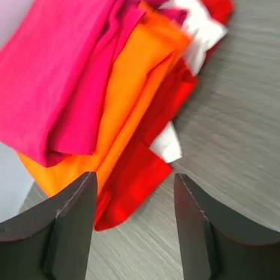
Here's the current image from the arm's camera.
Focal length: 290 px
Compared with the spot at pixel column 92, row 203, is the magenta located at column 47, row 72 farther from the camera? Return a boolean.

True

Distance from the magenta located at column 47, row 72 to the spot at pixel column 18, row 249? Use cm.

Close to 26.7 cm.

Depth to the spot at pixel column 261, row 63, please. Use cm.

The spot at pixel column 261, row 63 sits about 28.8 cm away.

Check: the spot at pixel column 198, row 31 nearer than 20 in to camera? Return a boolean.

True

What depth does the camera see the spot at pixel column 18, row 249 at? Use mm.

That's 55 mm.

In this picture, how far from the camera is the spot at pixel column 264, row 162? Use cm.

The spot at pixel column 264, row 162 sits about 25.9 cm away.

